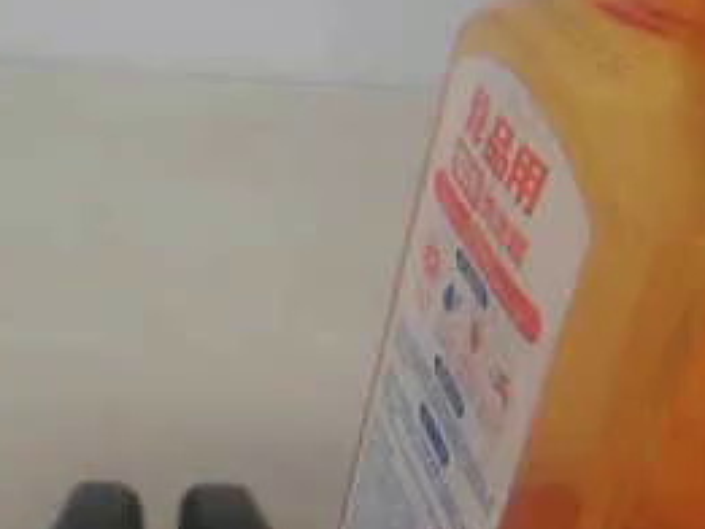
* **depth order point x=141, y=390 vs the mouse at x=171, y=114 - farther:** No mouse in this image.
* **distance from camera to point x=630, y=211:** 19.8 centimetres.
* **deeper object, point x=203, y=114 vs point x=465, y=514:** Point x=203, y=114.
